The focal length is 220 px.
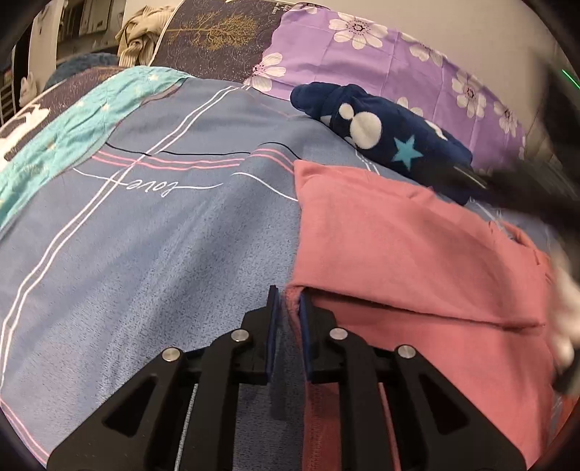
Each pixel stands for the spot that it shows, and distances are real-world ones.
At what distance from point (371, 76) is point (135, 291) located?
919 mm

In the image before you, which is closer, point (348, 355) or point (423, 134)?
point (348, 355)

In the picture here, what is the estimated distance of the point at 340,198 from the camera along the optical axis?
0.174 m

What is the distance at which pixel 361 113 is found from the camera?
1.046 feet

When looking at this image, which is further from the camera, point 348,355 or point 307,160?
point 307,160

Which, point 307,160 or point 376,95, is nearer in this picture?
point 307,160

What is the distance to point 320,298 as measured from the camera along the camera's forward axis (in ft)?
0.386

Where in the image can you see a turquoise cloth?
(73,120)

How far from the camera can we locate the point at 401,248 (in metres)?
0.153

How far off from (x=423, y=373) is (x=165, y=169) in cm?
27.3

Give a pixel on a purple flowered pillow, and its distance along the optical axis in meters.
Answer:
(399, 62), 0.602 meters

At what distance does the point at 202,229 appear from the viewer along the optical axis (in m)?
0.135

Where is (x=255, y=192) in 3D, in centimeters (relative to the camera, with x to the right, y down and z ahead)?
(-2.6, -3.5, 17.0)

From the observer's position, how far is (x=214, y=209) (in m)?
0.148

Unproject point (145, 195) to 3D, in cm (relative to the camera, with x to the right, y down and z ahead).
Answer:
(-13.8, -4.1, 18.3)

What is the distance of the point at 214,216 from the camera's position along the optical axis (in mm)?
144

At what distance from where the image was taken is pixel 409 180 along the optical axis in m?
0.304

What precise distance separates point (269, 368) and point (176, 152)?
0.890 feet

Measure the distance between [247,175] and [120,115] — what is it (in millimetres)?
291

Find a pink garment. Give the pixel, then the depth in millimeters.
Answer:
[417,254], 154 millimeters

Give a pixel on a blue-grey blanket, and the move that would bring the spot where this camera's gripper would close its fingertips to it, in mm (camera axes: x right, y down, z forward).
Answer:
(163,236), offset (-88, -35, 12)
